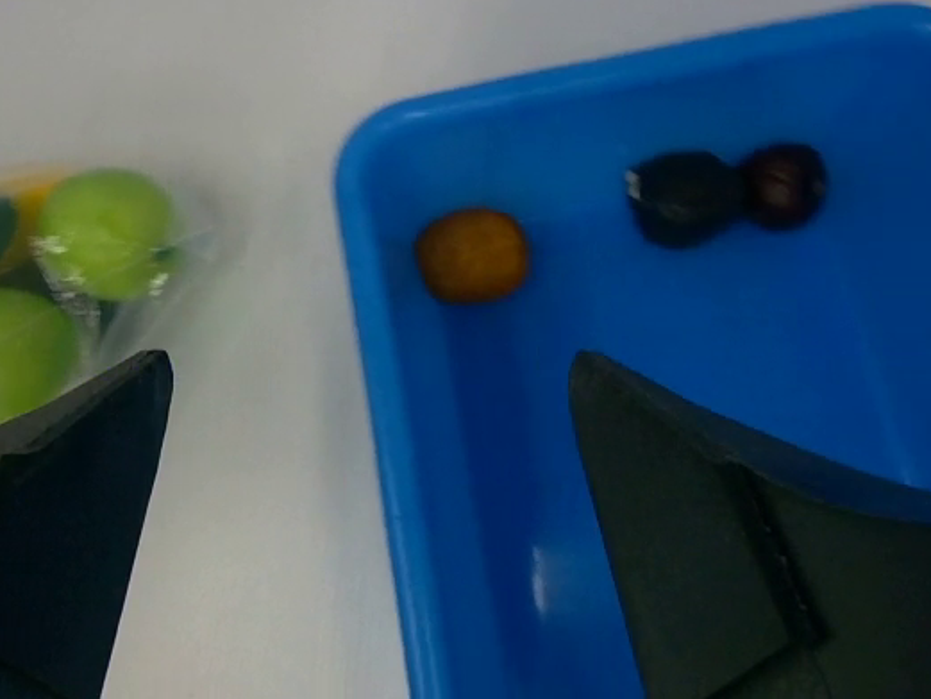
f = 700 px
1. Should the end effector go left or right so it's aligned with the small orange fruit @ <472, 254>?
right
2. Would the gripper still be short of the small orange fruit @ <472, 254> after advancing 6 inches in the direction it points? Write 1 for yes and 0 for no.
1
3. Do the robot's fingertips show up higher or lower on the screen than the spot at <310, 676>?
higher
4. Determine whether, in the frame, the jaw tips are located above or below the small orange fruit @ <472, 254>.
below
